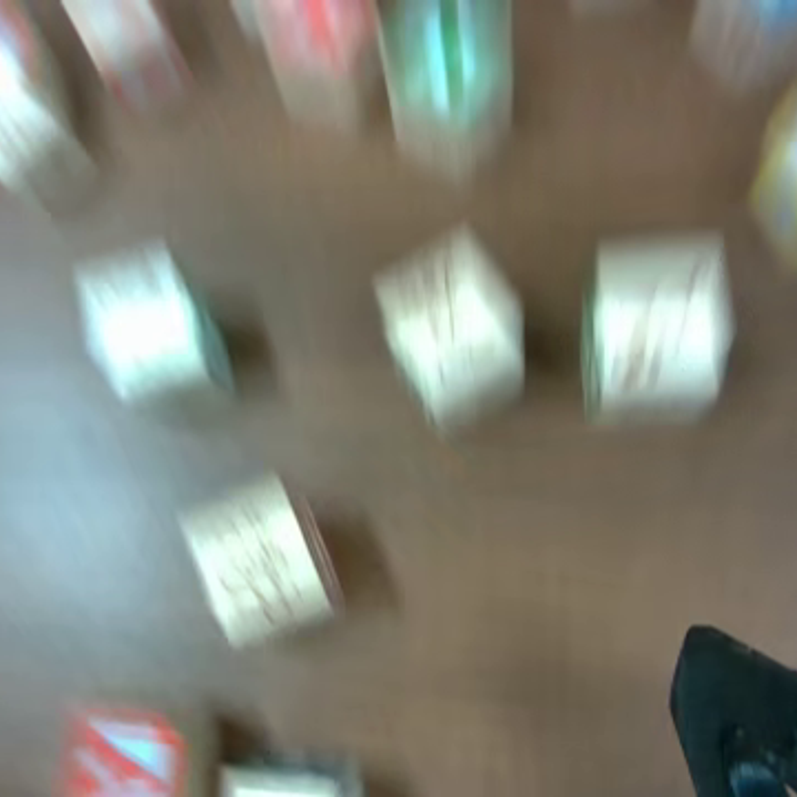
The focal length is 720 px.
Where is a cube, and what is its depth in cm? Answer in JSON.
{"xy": [656, 339], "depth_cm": 19.3}
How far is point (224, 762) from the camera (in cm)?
21.5
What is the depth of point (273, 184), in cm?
26.5
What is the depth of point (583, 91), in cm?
25.0
